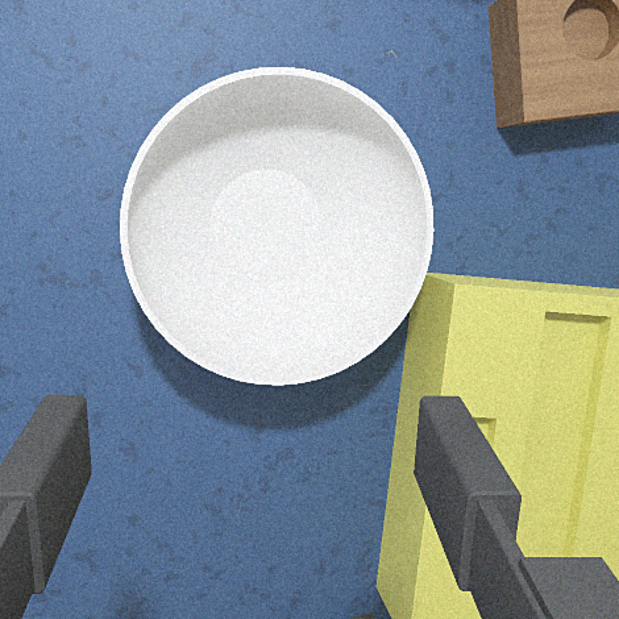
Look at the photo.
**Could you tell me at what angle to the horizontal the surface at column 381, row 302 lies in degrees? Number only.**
69

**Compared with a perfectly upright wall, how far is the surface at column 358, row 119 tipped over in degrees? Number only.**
18

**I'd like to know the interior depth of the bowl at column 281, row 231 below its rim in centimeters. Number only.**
5.3

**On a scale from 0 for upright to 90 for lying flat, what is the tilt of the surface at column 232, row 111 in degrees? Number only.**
34

